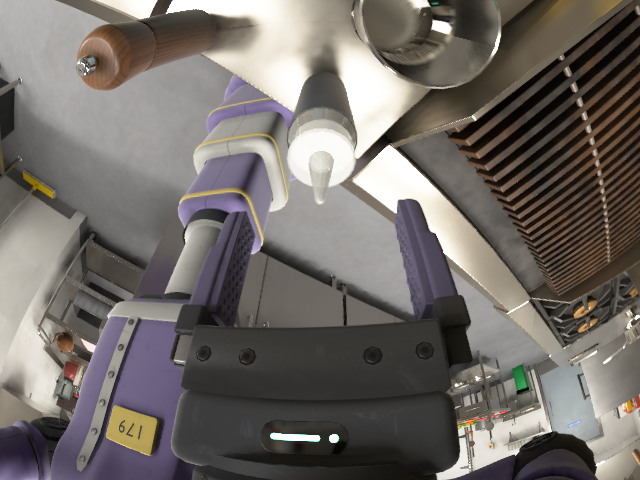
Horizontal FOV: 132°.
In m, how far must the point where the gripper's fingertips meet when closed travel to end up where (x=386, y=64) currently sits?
0.11

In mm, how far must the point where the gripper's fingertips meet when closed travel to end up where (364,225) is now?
1530

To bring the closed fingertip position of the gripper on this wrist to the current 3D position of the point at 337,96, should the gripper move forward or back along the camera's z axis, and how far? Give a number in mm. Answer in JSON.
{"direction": "forward", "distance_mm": 69}

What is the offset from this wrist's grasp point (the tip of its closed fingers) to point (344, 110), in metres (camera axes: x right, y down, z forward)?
(0.016, -0.080, 0.051)

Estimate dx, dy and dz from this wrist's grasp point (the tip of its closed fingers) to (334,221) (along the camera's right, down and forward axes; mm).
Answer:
(83, -97, 1489)

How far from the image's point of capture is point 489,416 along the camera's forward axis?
271.4 centimetres

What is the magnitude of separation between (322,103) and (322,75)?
0.10 meters

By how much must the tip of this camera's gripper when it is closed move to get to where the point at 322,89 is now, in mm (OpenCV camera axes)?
(1, -112, 75)

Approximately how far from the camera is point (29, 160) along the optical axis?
1.20 meters

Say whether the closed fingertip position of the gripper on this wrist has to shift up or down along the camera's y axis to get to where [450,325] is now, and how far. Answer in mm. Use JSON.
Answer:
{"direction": "down", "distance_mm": 36}

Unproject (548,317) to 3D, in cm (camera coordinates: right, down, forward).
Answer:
(77.0, 26.1, 69.3)

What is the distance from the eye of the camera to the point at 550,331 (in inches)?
29.47

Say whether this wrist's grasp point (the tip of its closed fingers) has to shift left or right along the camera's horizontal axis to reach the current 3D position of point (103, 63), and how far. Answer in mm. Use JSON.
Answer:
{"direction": "left", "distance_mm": 136}

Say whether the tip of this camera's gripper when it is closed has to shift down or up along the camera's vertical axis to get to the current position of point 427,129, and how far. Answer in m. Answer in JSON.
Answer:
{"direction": "up", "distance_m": 0.106}

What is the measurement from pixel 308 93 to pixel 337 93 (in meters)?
0.02

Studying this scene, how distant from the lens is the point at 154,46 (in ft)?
0.46

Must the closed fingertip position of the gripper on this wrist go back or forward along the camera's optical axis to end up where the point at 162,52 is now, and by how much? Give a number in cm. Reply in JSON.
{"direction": "forward", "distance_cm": 2.6}

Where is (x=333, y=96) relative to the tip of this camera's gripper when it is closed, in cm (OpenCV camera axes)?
(0.9, -9.9, 6.4)

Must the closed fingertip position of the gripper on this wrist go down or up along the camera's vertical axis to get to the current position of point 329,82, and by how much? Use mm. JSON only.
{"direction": "up", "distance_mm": 133}

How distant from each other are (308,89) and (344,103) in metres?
0.04
